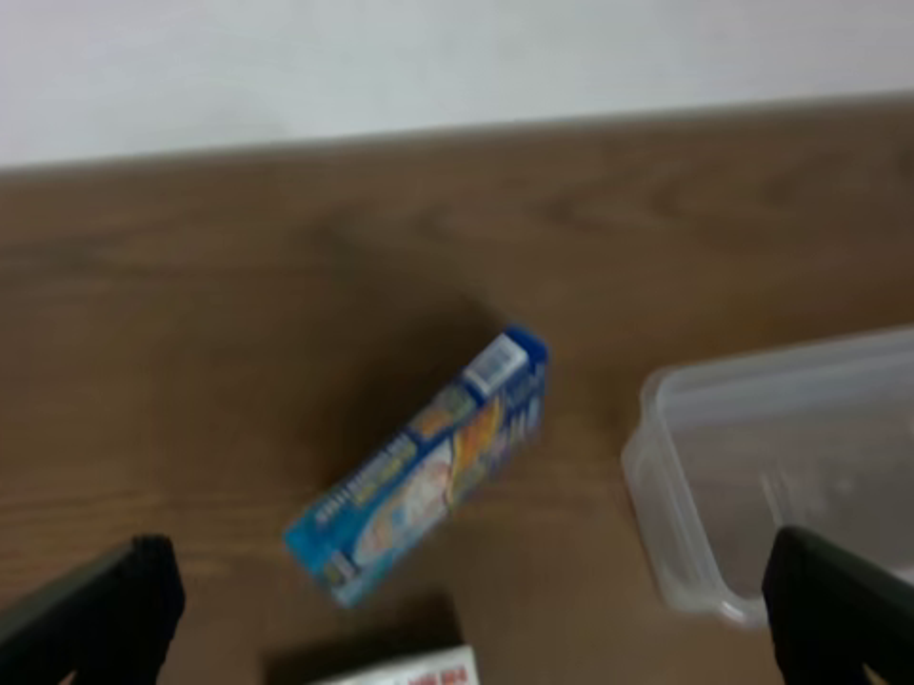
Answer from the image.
The blue box at (353, 533) or the container at (857, 438): which one is nearer the fingertips? Tell me briefly.
=> The answer is the blue box.
